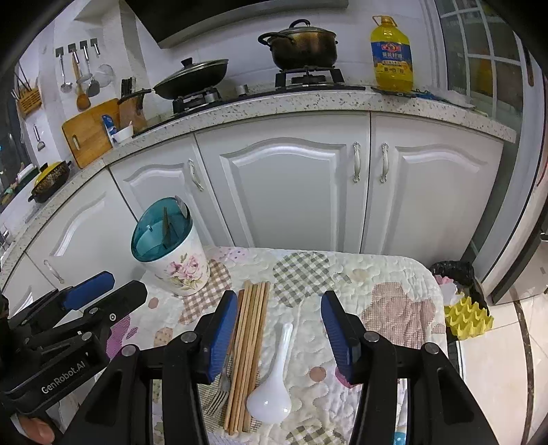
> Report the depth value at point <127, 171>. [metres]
Depth: 0.601 metres.
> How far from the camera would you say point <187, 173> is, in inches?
The depth is 22.8 inches.
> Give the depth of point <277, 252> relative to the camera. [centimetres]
It's 39.7 centimetres away.
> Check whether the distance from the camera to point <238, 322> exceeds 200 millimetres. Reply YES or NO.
YES
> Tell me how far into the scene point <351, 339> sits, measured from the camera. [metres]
That's 0.080 metres.
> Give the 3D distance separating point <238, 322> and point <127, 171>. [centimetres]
Looks like 69.0 centimetres.
